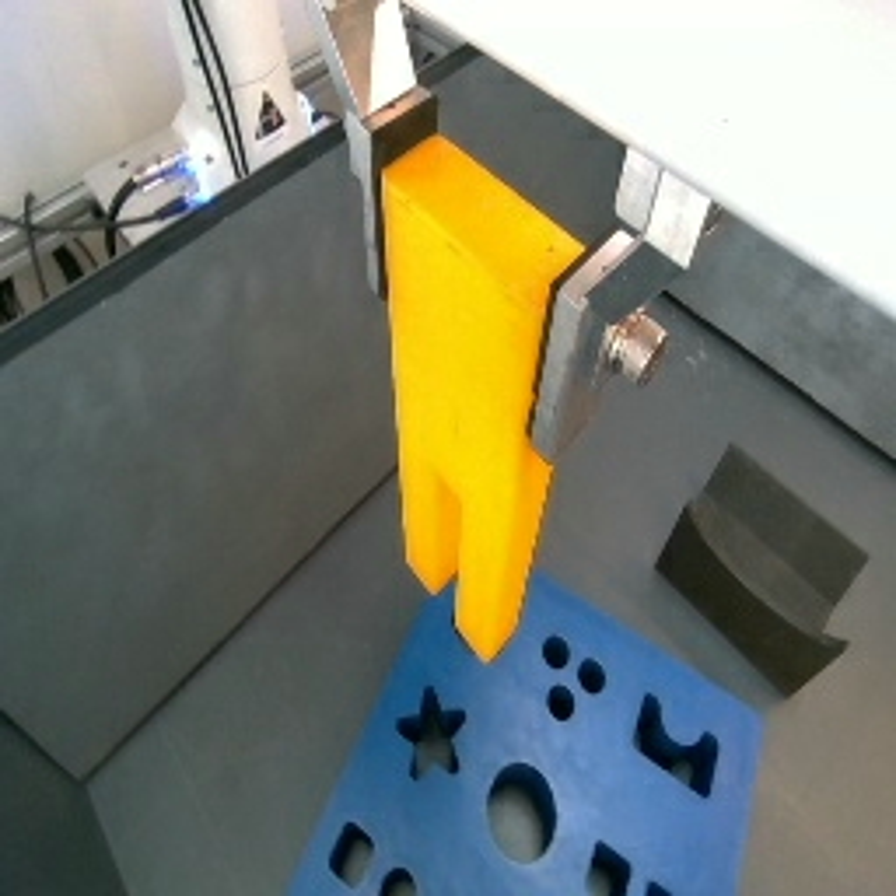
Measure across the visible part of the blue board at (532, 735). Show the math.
Actual size: about 25.9 cm
Endpoints: (362, 735), (757, 735)
Size in the image = 757 - 362 = 395 px
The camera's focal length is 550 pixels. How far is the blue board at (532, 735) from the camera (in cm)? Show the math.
Distance from the camera = focal length * actual size / size in the image = 550 * 25.9 / 395 = 36.1 cm
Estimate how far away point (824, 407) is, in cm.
52.9
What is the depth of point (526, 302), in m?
0.115
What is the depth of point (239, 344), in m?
0.432
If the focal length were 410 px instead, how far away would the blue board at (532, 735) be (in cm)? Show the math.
Distance from the camera = focal length * actual size / size in the image = 410 * 25.9 / 395 = 26.9 cm
